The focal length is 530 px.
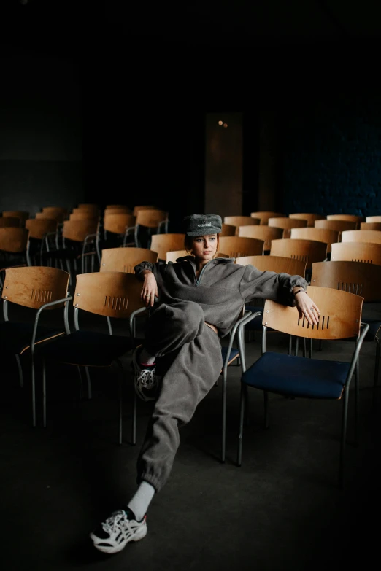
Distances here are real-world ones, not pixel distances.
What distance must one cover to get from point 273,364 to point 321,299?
1.42 ft

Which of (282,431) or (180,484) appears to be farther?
(282,431)

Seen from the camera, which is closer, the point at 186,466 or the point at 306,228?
the point at 186,466

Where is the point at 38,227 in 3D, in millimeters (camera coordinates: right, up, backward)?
(-1979, 750, -6855)

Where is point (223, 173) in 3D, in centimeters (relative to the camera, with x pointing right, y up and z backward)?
(65, 219, -1034)

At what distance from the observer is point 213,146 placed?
1035 cm

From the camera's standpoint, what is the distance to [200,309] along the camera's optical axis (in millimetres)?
2465

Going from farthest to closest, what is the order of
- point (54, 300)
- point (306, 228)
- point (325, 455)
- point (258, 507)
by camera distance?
point (306, 228), point (54, 300), point (325, 455), point (258, 507)

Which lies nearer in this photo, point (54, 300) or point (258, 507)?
point (258, 507)

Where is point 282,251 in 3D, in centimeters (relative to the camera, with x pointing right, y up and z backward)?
(81, 29, -461)

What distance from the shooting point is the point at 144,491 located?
2.09m

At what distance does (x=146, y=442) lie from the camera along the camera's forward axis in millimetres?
2201

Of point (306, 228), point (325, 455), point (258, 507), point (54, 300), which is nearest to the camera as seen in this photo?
point (258, 507)

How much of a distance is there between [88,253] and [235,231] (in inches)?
78.2

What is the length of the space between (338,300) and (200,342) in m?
0.77

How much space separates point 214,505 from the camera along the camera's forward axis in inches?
90.0

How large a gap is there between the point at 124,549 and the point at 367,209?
24.9ft

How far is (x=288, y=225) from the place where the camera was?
626 centimetres

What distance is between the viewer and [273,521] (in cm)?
218

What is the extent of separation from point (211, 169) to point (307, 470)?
854cm

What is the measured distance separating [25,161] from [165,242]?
610 cm

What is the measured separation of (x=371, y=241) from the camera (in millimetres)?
4973

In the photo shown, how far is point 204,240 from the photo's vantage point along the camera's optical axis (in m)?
2.76
